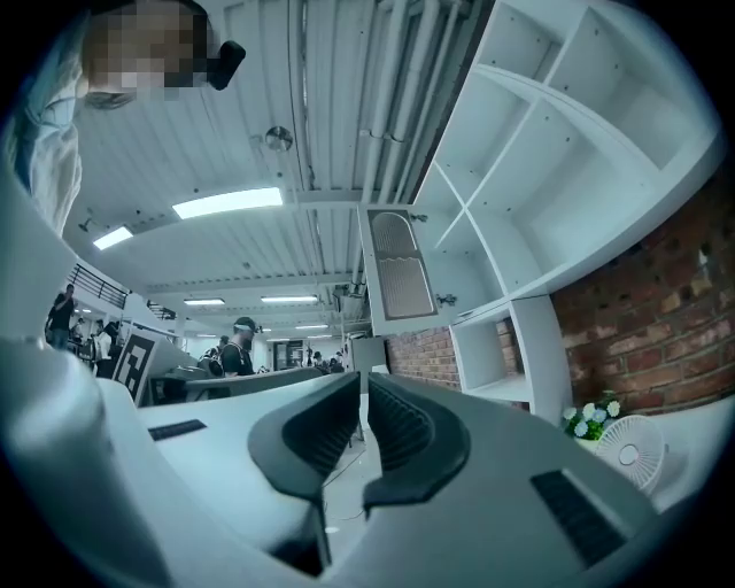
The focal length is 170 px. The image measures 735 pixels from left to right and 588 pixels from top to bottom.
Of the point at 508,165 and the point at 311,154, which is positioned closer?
the point at 508,165

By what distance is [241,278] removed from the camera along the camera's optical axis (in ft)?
10.340

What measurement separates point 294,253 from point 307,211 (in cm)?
92.8

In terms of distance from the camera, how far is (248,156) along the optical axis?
1212 millimetres

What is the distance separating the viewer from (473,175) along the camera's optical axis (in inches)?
24.51

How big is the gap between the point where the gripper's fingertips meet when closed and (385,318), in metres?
0.519

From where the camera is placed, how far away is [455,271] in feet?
2.399

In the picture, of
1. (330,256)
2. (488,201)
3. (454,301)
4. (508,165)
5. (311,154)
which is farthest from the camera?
(330,256)

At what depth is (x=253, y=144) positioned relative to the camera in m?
1.117

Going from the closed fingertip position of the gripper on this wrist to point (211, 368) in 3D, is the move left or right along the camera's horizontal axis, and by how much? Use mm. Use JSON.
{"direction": "left", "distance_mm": 142}

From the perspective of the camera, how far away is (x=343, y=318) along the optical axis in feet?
11.530

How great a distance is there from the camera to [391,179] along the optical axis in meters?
1.314

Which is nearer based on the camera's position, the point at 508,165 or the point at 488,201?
the point at 508,165

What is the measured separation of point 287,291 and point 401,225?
3.172 metres

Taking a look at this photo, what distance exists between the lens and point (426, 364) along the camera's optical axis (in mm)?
1425

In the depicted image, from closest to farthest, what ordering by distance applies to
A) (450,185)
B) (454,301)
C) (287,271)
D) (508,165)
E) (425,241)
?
(508,165) < (450,185) < (454,301) < (425,241) < (287,271)

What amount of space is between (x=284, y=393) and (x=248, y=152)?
202.3 centimetres

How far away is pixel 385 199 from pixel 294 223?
1.290 m

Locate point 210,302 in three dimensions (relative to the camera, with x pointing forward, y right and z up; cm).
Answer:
(314.8, -348.4, -26.5)

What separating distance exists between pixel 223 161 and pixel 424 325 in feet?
7.162

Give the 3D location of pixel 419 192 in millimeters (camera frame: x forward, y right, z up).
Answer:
(785, 270, 495)

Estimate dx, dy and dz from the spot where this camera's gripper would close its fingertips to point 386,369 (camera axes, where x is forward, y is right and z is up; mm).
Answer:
(1583, 219, -753)

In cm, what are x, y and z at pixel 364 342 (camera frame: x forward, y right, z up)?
(260.6, -1.9, -79.9)

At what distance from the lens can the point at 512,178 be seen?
0.374m

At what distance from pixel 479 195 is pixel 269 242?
2695mm

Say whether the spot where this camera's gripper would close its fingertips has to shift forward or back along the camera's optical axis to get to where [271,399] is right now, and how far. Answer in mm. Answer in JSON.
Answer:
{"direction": "back", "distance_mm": 41}

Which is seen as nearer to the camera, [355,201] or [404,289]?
[404,289]
